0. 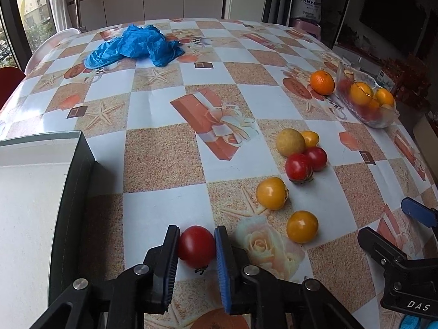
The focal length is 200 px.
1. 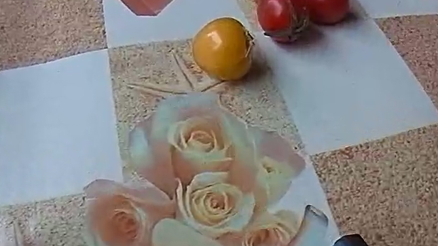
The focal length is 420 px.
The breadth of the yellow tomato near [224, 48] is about 24 mm.
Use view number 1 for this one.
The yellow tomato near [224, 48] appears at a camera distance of 147 mm.
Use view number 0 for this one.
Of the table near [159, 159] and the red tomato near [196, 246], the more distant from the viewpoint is the table.
